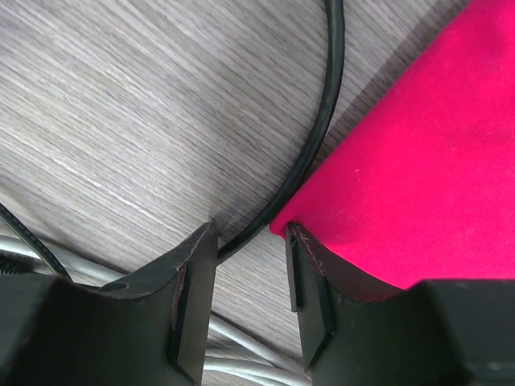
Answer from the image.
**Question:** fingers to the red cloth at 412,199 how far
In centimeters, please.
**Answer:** About 7.3 cm.

